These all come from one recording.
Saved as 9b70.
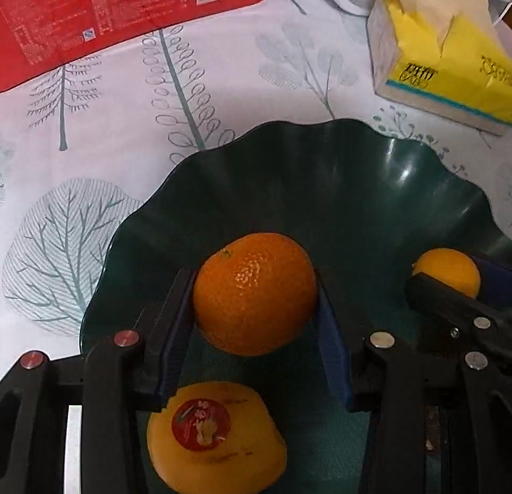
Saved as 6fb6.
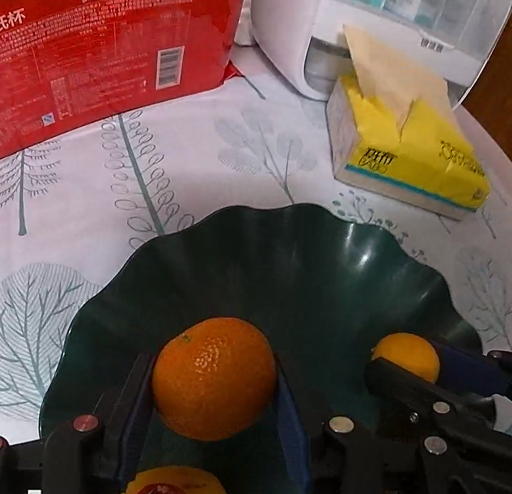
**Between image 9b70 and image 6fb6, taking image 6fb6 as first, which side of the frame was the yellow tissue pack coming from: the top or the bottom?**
The bottom.

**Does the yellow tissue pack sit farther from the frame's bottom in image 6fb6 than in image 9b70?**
No.

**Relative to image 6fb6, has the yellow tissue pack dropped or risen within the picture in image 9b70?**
Risen.

